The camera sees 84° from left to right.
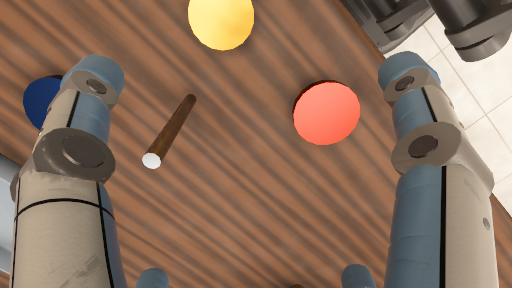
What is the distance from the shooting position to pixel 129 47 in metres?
0.279

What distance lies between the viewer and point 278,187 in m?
0.354

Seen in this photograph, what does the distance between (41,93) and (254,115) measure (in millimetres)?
215

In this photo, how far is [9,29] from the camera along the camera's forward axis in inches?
10.66

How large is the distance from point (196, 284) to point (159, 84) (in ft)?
0.998

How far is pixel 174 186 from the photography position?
0.352 m

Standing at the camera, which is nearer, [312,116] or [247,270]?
[312,116]

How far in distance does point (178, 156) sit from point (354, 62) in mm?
218

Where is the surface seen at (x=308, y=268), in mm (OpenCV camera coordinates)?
(77, 182, 418)

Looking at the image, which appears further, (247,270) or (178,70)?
(247,270)

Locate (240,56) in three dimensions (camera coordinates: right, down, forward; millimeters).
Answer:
(-15, -87, 284)

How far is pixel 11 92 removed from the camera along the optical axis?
11.72 inches

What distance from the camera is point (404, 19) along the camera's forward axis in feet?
1.714

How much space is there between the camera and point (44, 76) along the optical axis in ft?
0.954

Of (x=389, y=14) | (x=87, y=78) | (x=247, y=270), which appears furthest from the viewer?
(x=389, y=14)

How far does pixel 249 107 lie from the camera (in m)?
0.308

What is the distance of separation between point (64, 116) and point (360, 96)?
28.7 cm

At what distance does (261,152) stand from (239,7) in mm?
154

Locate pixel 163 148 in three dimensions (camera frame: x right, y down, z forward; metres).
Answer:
(-0.063, 0.003, 0.193)

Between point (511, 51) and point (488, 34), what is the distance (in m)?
0.918

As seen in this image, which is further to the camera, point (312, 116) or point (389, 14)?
point (389, 14)

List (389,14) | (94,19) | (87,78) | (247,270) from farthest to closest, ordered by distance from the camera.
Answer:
1. (389,14)
2. (247,270)
3. (94,19)
4. (87,78)

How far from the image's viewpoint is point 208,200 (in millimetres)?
362
